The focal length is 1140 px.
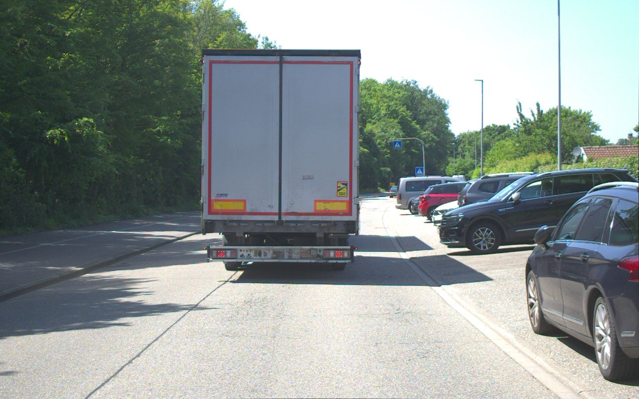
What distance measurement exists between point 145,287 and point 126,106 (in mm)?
32345

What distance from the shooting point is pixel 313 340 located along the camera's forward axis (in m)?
11.4

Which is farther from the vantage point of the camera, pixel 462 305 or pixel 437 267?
pixel 437 267

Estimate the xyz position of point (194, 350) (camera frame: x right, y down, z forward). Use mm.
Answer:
(-1138, 1432, 10602)

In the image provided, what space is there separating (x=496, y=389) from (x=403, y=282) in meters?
9.86

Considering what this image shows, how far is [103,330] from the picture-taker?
12481 mm

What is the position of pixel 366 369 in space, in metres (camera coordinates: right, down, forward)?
(0.41, 1.45, 9.54)

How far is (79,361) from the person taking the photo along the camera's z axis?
10143 millimetres

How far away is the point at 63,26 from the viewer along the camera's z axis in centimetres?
4026

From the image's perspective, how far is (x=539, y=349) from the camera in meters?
10.7

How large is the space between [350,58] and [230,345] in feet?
26.2

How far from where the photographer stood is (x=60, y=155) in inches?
1526

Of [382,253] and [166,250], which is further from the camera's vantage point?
[166,250]

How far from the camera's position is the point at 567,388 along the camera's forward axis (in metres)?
8.81

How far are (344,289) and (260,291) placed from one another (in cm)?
127

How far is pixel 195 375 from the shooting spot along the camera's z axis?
9.24m

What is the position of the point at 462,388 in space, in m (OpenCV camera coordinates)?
(1.09, 1.45, 8.59)

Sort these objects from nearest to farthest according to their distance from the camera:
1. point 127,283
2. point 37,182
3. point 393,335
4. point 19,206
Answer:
point 393,335 < point 127,283 < point 19,206 < point 37,182

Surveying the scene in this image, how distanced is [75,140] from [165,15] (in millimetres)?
12514

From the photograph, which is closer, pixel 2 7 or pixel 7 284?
pixel 7 284

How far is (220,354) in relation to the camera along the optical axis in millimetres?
10423

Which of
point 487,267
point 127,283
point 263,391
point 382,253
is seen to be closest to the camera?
point 263,391

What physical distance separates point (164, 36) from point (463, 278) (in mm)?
35412
